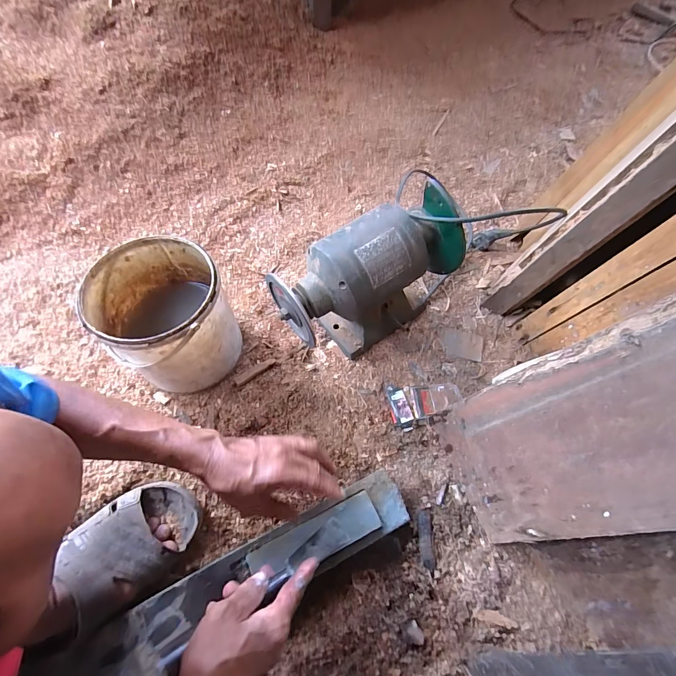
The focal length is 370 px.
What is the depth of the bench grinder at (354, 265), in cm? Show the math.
Opposite edges: (291, 328), (461, 213)
Real size: about 32.3 cm
Size in the image = sqrt((461 - 291)^2 + (328 - 213)^2) = 205 px
Distance = focal length * real size / size in the image = 370 * 32.3 / 205 = 58.3 cm
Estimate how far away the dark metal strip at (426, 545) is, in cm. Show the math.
Opposite edges: (425, 509), (431, 574)
Real size: about 9.0 cm
Size in the image = sqrt((431 - 425)^2 + (574 - 509)^2) = 65 px
Distance = focal length * real size / size in the image = 370 * 9.0 / 65 = 51.2 cm
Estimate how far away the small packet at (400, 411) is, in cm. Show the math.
Opposite edges: (395, 387), (406, 430)
Real size: about 7.1 cm
Size in the image = sqrt((406 - 395)^2 + (430 - 387)^2) = 44 px
Distance = focal length * real size / size in the image = 370 * 7.1 / 44 = 59.7 cm
